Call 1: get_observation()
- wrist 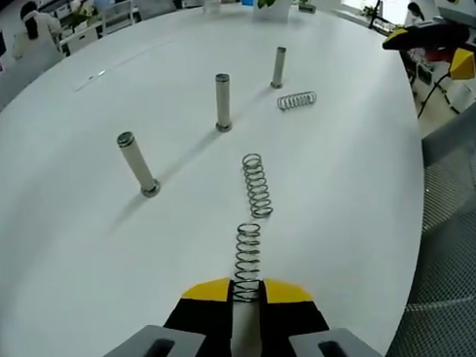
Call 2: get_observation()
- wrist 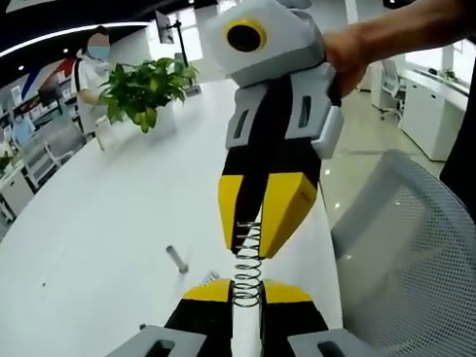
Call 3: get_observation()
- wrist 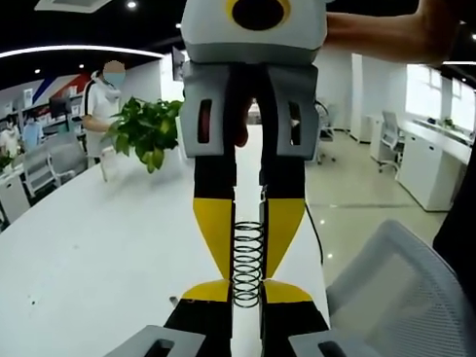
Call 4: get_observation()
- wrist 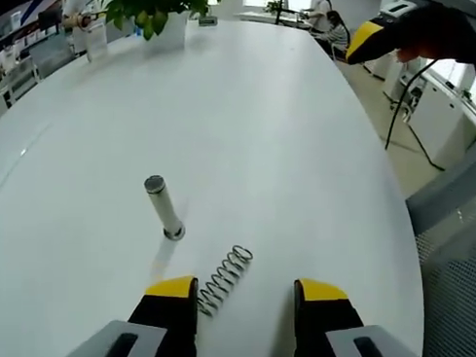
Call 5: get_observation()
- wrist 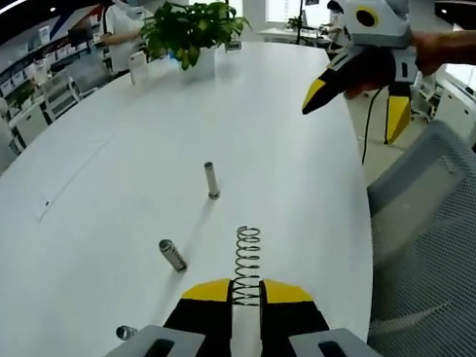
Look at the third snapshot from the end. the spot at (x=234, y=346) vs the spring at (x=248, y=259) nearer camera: The spring at (x=248, y=259)
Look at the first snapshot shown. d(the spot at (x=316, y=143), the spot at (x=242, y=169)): 83mm
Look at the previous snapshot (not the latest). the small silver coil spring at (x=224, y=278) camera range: 127mm
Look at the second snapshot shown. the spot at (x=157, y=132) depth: 722mm
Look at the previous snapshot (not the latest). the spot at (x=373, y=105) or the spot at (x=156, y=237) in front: The spot at (x=156, y=237)
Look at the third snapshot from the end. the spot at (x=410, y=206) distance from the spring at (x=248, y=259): 2511mm
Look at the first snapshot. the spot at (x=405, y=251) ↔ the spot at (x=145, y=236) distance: 212mm
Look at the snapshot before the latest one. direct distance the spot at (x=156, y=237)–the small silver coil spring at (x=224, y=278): 60mm
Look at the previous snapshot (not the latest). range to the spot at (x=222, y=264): 133mm
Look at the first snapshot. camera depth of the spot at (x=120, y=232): 137mm
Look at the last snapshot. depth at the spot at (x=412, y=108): 2216mm
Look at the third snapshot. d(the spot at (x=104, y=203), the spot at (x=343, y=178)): 2636mm
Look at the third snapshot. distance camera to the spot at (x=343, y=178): 2471mm
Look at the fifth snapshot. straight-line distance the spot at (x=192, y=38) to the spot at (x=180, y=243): 639mm
